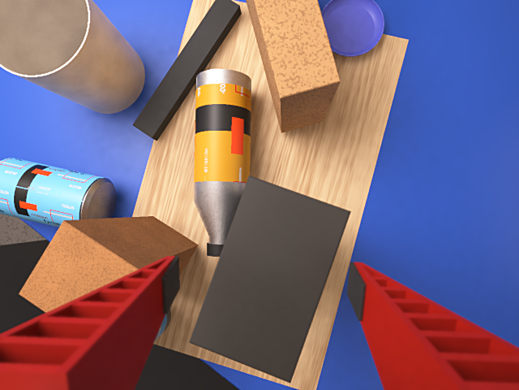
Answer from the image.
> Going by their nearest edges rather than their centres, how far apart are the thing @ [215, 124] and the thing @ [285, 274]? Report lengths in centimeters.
1.4cm.
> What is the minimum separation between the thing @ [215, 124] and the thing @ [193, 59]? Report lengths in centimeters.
1.5cm.
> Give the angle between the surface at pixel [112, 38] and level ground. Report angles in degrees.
88°.
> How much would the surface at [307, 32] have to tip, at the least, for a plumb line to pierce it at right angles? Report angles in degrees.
0°.
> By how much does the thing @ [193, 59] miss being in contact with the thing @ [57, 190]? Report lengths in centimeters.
6.7cm.
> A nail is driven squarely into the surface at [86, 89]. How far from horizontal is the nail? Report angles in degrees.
2°.
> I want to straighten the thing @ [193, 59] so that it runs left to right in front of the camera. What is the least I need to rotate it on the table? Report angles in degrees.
56°.
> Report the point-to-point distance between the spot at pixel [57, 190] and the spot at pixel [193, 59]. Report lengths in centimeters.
21.0cm.
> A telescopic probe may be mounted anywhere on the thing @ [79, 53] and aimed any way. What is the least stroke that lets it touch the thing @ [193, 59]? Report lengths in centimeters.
2.2cm.
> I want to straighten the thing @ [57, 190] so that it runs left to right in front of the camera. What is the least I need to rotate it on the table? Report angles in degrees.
12°.
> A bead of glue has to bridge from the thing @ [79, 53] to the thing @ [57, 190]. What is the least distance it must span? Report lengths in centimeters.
7.6cm.
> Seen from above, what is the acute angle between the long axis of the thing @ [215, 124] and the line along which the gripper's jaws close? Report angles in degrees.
89°.
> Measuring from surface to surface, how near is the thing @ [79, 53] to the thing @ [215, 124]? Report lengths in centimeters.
7.5cm.
